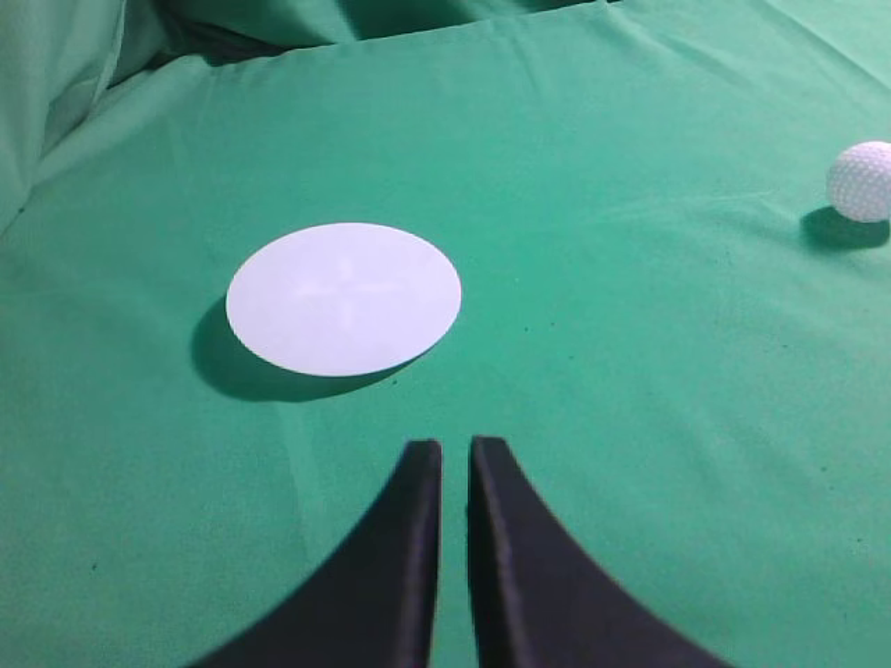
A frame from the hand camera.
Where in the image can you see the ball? 861,180
